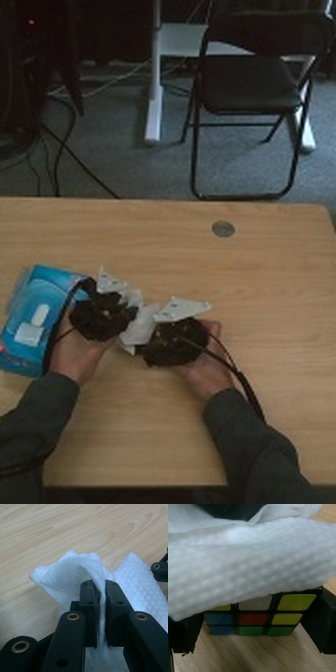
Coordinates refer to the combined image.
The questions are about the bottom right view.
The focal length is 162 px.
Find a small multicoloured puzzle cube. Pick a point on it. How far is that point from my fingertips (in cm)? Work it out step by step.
Where the fingertips would meet: at (247, 592), depth ≈ 11.2 cm
Small multicoloured puzzle cube: at (259, 618), depth ≈ 8.0 cm
Forward = object depth − fingertip depth = 8.0 − 11.2 = -3.2 cm
Right of the fingertips ≈ 0.4 cm
Down from the fingertips ≈ 1.1 cm
Distance = √(forward² + right² + down²) = √((-3.2)² + 0.4² + 1.1²) = 3.4 cm
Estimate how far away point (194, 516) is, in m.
0.068
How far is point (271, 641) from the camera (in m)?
0.108
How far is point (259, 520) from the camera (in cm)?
7.0
